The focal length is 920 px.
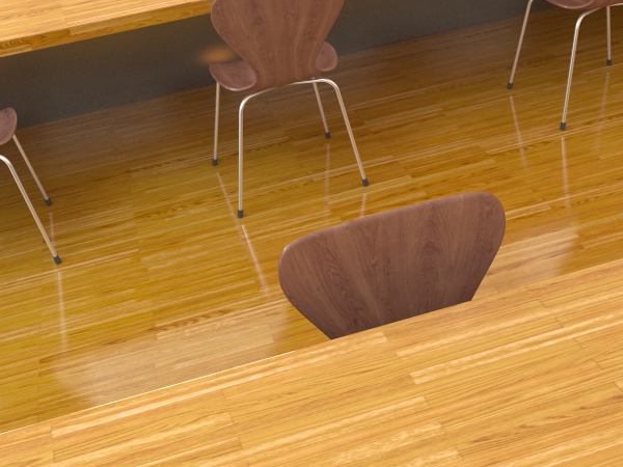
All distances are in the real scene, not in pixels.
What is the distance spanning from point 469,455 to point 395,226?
435mm

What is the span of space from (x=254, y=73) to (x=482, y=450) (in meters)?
1.66

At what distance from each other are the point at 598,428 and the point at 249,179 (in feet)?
6.38

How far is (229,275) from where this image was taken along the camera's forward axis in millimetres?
2569

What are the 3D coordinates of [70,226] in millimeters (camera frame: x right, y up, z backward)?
(-759, 21, -2864)

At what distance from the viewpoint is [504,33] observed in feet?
12.5

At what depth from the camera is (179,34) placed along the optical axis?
11.5 feet

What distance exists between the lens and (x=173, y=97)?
11.8ft

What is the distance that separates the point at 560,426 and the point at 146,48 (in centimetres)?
266

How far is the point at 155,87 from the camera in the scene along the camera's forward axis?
11.8ft

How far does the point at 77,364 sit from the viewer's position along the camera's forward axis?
231 cm

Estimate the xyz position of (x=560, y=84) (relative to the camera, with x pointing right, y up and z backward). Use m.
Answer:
(0.90, 0.54, -3.36)

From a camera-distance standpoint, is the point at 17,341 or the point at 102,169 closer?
the point at 17,341

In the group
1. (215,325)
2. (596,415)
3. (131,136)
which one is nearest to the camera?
(596,415)

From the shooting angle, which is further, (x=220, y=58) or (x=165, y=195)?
(x=220, y=58)

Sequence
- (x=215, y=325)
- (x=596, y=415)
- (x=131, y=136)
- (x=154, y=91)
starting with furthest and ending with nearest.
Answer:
1. (x=154, y=91)
2. (x=131, y=136)
3. (x=215, y=325)
4. (x=596, y=415)

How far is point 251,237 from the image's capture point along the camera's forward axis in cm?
272

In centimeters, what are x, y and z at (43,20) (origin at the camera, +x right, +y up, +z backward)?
(-81, 64, -271)

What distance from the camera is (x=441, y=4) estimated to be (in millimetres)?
3800

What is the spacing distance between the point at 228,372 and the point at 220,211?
1552 millimetres

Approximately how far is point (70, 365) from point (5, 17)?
115cm

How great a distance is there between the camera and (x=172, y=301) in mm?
2494
